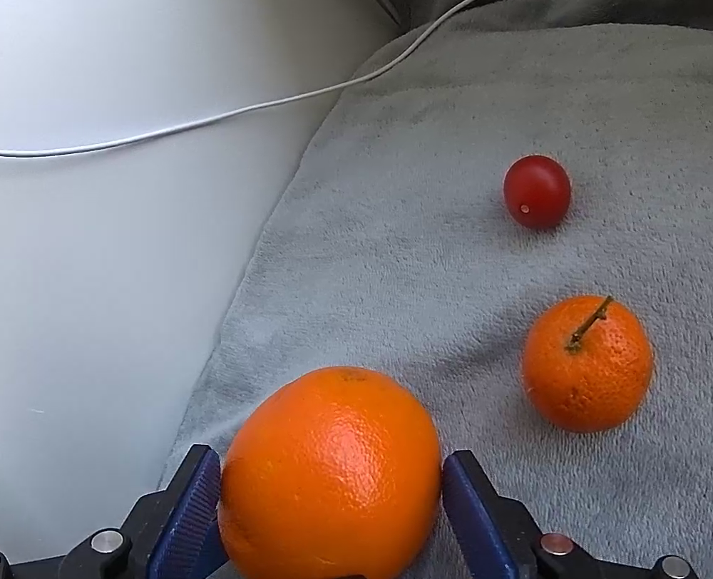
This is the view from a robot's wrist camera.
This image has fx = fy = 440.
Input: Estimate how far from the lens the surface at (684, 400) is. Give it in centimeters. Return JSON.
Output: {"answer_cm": 9.5}
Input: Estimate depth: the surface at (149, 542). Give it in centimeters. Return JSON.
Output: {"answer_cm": 6.9}
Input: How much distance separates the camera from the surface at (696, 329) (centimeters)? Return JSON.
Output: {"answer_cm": 10.0}
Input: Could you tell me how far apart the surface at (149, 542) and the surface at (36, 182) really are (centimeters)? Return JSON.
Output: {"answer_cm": 17.1}
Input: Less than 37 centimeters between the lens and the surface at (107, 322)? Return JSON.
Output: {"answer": true}
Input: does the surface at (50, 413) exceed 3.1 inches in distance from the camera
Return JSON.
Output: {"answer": true}
